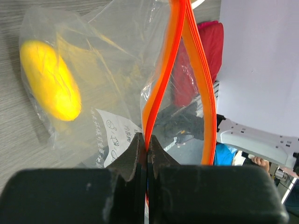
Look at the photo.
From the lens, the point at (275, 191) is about 32 millimeters away.
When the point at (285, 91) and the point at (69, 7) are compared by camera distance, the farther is the point at (285, 91).
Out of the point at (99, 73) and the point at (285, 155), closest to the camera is the point at (99, 73).
